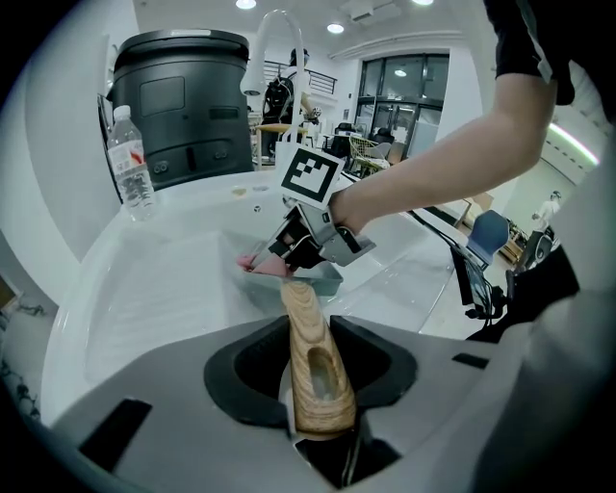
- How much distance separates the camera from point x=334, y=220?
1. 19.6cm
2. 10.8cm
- 1
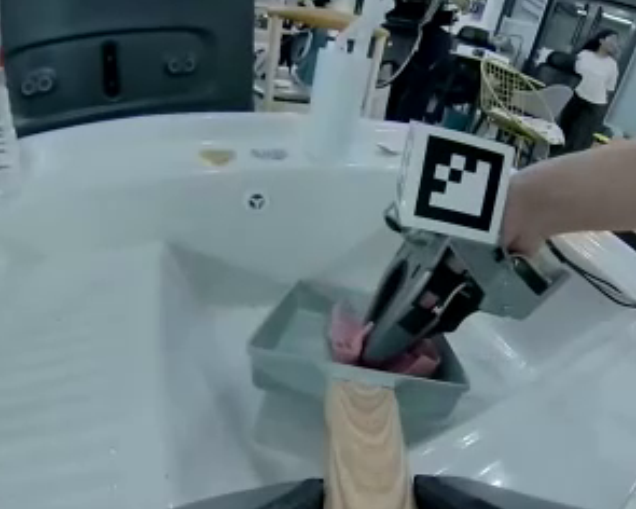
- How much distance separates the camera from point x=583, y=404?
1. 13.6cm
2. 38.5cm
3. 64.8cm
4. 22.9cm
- 1
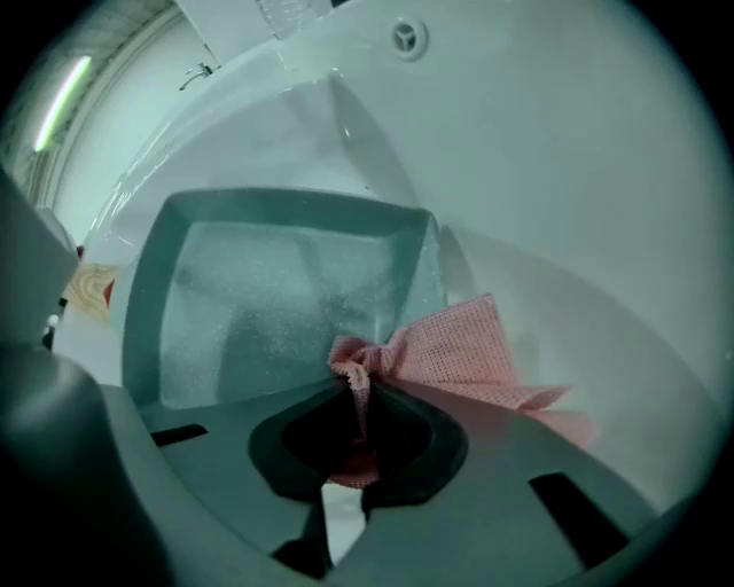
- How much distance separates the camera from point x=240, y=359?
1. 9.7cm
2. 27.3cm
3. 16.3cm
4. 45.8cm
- 1
